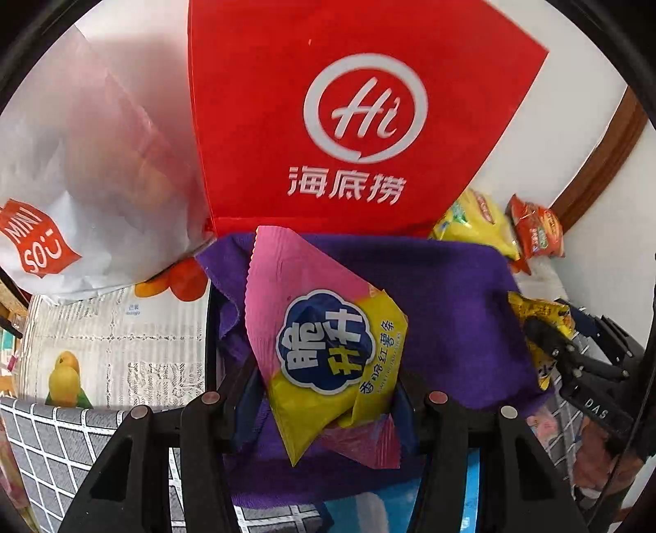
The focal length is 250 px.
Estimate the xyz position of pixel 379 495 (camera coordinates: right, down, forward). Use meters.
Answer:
(0.034, 0.127, 0.110)

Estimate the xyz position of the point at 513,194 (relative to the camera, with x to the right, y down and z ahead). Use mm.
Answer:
(367, -174, 361)

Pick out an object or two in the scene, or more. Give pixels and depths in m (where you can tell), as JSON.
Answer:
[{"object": "red bag", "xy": [328, 123], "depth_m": 0.140}, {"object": "white plastic bag", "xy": [82, 164]}, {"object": "purple cloth", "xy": [451, 308], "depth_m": 0.246}]

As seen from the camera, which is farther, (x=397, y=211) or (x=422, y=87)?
(x=397, y=211)

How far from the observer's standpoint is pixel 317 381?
0.084 meters

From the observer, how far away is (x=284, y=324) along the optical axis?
8.9cm

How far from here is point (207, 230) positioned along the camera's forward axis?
23.8cm

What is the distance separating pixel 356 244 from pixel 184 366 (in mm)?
187

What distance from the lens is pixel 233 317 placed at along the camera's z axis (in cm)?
17.5

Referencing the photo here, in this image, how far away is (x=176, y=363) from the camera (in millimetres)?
176

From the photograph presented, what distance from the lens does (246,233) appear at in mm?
210

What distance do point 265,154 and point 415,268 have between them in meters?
0.188

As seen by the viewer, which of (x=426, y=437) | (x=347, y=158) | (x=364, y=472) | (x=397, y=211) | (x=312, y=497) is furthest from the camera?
(x=397, y=211)

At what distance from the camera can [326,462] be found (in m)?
0.150

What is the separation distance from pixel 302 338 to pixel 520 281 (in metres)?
0.383

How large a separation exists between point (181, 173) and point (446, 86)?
0.726 ft

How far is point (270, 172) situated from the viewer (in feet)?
0.556

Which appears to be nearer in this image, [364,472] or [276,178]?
[364,472]
